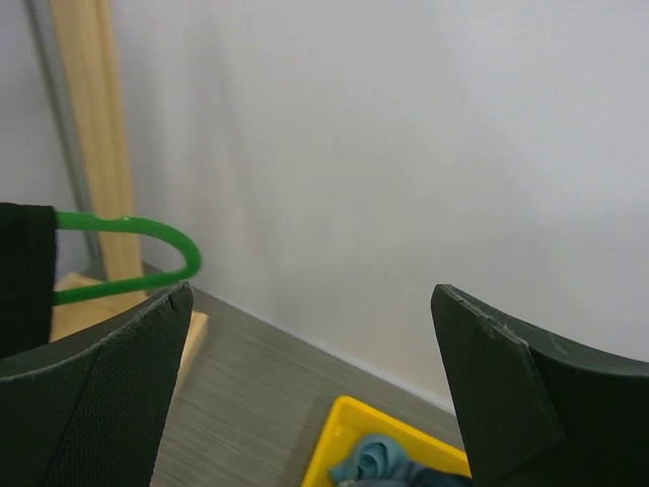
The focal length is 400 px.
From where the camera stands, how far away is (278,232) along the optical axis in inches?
23.28

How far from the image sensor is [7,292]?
0.772ft

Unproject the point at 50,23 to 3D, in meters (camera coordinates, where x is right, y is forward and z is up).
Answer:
(-0.333, 0.477, 0.268)

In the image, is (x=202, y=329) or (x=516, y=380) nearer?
(x=516, y=380)

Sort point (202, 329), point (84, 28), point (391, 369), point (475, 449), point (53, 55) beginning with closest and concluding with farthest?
point (475, 449)
point (84, 28)
point (53, 55)
point (202, 329)
point (391, 369)

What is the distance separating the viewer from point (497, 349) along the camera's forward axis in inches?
3.97

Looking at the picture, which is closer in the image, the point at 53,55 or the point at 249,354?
the point at 53,55

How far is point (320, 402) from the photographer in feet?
2.108

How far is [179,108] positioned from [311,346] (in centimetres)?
44.3

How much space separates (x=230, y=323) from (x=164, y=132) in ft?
1.119

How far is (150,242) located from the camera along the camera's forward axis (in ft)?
2.358

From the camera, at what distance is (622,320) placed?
470 mm

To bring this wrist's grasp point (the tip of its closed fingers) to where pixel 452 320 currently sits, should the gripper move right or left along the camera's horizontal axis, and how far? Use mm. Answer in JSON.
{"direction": "right", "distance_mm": 46}

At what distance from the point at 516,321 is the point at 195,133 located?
1.680 feet

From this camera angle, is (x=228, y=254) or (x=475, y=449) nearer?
(x=475, y=449)

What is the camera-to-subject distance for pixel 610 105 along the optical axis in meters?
0.347

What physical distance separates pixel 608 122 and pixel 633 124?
19 millimetres

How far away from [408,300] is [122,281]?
399mm

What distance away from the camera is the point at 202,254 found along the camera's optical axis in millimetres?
687

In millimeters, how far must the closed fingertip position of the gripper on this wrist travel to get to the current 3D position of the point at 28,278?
196

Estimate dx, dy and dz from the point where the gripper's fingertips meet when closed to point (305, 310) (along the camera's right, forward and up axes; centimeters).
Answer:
(-3.0, 52.8, -9.3)

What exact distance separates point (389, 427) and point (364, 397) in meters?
0.094

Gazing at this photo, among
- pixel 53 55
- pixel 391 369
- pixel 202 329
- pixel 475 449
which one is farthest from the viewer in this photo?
pixel 391 369

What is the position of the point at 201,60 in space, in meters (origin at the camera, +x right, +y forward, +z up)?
(-0.146, 0.463, 0.217)

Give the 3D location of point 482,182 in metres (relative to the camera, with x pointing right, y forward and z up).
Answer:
(0.171, 0.432, 0.069)

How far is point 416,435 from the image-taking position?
57.1 centimetres

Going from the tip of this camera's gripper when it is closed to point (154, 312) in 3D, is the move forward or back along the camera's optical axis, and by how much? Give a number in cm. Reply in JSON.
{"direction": "back", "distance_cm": 3.3}
